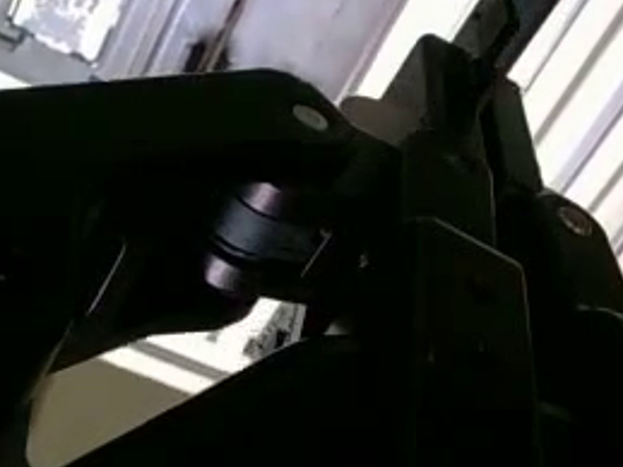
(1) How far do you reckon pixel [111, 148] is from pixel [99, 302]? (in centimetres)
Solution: 1.6
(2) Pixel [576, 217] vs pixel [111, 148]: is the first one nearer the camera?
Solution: No.
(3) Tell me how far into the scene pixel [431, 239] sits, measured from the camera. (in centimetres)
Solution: 9.5
